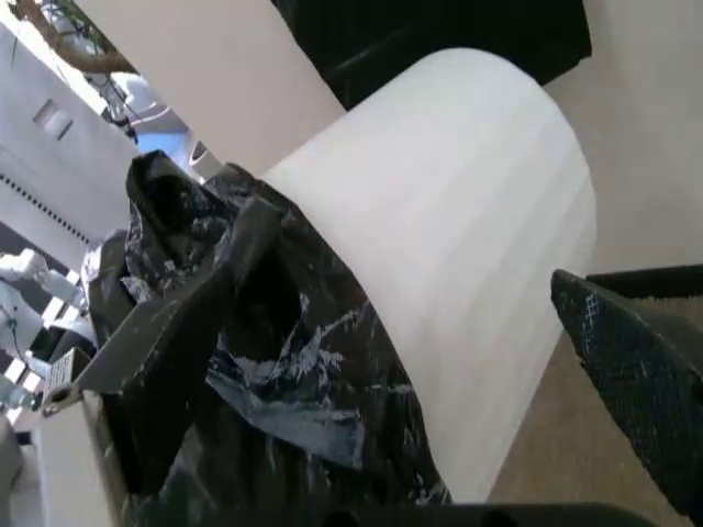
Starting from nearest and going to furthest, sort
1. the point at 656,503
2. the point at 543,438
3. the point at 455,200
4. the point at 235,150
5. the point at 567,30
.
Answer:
the point at 455,200 → the point at 567,30 → the point at 656,503 → the point at 543,438 → the point at 235,150

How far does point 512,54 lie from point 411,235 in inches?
11.70

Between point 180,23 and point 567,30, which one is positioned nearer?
point 567,30

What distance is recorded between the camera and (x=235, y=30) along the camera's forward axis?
554 millimetres

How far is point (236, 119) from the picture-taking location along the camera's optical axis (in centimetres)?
69.5

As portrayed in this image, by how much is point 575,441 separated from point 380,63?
0.54m

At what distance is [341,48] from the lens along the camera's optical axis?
0.47 m

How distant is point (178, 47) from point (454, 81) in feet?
1.89

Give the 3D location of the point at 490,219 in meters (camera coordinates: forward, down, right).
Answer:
(0.188, -0.018, 0.075)

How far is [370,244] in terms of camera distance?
164 mm

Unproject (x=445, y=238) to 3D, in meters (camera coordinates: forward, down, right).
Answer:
(0.174, -0.009, 0.047)

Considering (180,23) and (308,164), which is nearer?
(308,164)

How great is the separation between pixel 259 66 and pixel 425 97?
0.45 metres

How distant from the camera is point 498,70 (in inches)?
9.19

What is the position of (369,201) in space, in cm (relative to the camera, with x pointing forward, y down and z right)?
(17.2, -2.3, 1.0)

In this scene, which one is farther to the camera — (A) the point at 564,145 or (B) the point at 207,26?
(B) the point at 207,26

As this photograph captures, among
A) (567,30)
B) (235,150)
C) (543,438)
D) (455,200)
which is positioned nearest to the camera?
(455,200)

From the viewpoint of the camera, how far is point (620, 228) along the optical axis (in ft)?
1.76

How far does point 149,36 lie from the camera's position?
62.9 centimetres

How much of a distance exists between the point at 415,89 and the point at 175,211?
0.15 m

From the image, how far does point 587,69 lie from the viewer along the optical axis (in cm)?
40.7

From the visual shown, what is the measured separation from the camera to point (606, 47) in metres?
0.39

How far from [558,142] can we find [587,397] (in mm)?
507
